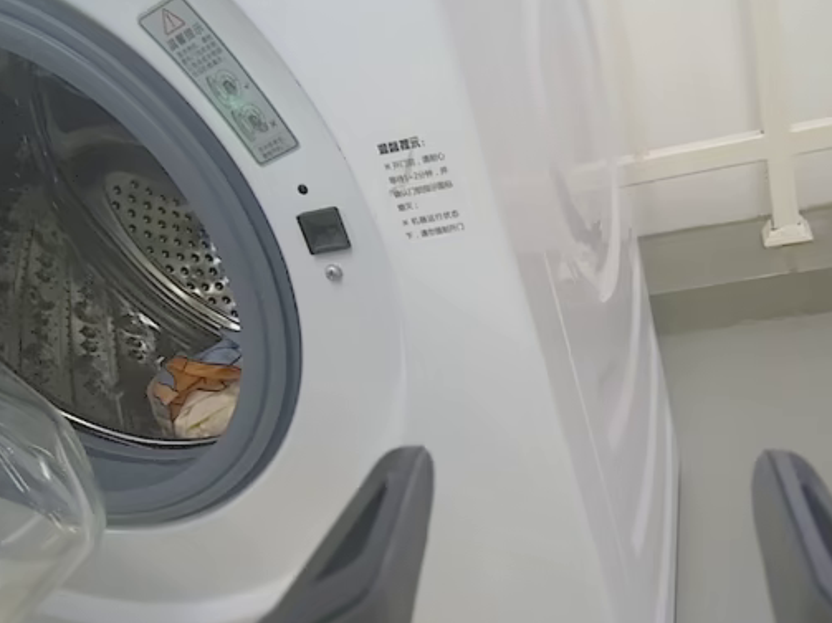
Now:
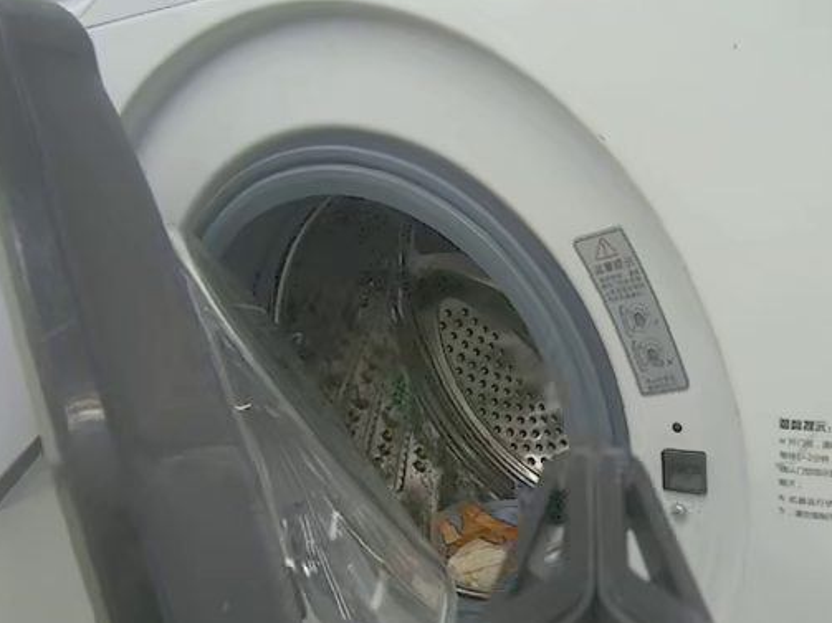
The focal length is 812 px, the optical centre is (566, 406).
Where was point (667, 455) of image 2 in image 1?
[303, 220]
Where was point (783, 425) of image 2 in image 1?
[383, 151]
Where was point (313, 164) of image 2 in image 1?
out of view
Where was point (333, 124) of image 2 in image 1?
out of view
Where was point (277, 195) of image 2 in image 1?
out of view
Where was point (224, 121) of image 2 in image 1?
out of view
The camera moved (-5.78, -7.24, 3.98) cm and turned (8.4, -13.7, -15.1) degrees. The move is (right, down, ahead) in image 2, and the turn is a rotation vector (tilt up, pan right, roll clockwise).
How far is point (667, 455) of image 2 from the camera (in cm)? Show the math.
Match in image 1: (303, 220)
Lens distortion: small
Corrected for the turn = (303, 220) rotated by (-8.4, 13.7, 15.1) degrees = (546, 313)
Parallax in y = 313 - 455 = -142 px
Pixels from centre = 313 - 406 = -93 px
Depth = (focal length * move down - pixels from centre * move ahead) / parallax = (812 * (-7.24) - (-93) * 3.98) / (-142) = (-5878.88 - (-370.14)) / (-142) = -5508.74 / (-142) = 38.8 cm
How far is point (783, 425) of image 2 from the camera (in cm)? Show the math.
Match in image 1: (383, 151)
Lens distortion: small
Corrected for the turn = (383, 151) rotated by (-8.4, 13.7, 15.1) degrees = (635, 267)
Parallax in y = 267 - 425 = -158 px
Pixels from centre = 267 - 406 = -139 px
Depth = (focal length * move down - pixels from centre * move ahead) / parallax = (812 * (-7.24) - (-139) * 3.98) / (-158) = (-5878.88 - (-553.22)) / (-158) = -5325.66 / (-158) = 33.7 cm
